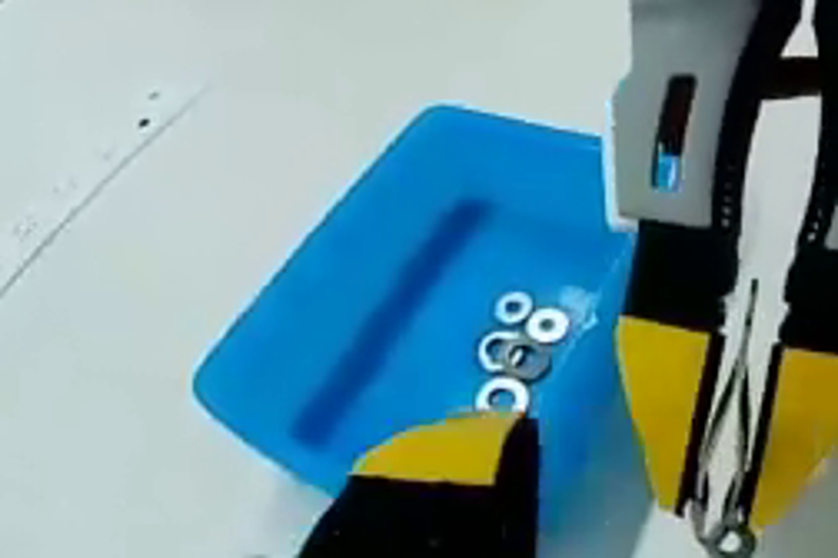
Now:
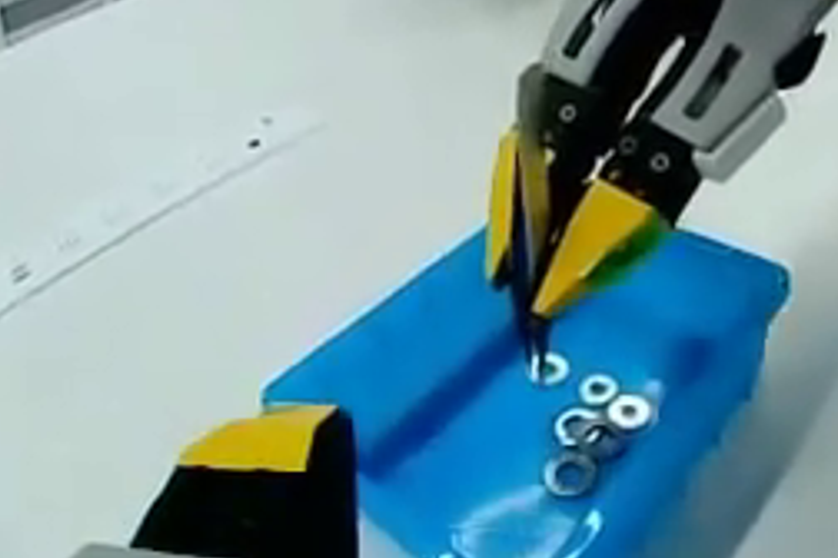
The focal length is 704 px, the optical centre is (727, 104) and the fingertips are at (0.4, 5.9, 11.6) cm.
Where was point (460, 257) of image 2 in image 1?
[360, 192]
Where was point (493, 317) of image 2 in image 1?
[405, 245]
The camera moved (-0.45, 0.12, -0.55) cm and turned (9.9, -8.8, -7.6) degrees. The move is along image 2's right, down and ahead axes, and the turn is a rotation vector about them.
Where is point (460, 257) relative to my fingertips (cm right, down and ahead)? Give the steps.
Match in image 1: (360, 192)
Lens distortion: too large to triangulate
Depth by eye ≈ 26.0 cm
Right of the camera ≈ -10.6 cm
Down from the camera ≈ 6.1 cm
From the fingertips = (right, down, depth) - fingertips = (-10.6, 6.1, 26.0) - (0.4, 5.9, 11.6) = (-11.0, 0.2, 14.4) cm
Between the fingers? no
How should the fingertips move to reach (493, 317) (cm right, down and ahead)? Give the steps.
Match in image 1: (405, 245)
Lens distortion: too large to triangulate
Depth by eye ≈ 28.2 cm
Right of the camera ≈ -10.1 cm
Down from the camera ≈ 9.2 cm
From the fingertips = (right, down, depth) - fingertips = (-10.1, 9.2, 28.2) - (0.4, 5.9, 11.6) = (-10.5, 3.3, 16.6) cm
Between the fingers? no
